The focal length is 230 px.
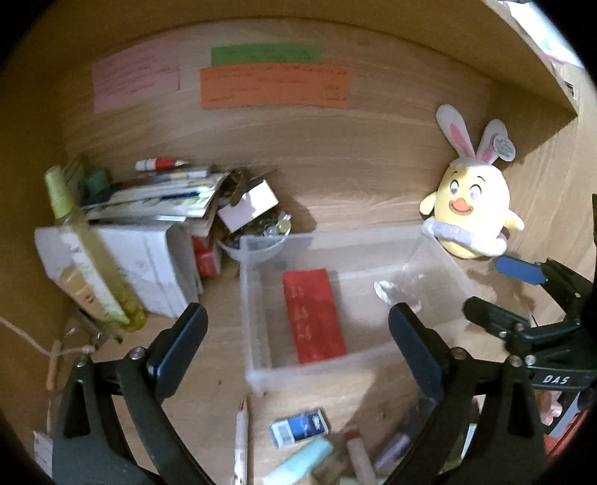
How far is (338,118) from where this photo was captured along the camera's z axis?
0.976 ft

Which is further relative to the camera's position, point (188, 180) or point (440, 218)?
point (440, 218)

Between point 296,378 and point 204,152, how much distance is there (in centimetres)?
30.2

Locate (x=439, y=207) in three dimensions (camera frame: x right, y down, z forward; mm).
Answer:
(261, -62, 363)

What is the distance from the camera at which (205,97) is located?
0.243 m

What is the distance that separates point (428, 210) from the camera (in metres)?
0.402

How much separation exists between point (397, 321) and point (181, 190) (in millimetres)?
231

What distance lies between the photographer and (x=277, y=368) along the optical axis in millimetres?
217

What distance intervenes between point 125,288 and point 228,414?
0.186m

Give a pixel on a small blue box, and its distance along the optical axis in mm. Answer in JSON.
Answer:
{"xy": [300, 426], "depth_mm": 161}

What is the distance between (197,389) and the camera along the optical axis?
187 mm

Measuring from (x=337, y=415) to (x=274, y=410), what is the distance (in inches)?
2.45

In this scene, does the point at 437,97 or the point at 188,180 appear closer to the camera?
the point at 188,180

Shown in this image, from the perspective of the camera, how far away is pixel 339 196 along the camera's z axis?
0.382 meters

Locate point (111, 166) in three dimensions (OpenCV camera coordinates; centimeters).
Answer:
(-29.2, -11.6, 25.5)

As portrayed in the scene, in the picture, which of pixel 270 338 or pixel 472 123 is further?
pixel 472 123

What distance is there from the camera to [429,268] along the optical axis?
0.953 feet

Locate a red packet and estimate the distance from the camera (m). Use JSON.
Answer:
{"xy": [313, 316], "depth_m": 0.250}

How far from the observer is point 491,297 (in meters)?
0.282

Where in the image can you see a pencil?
(240, 440)
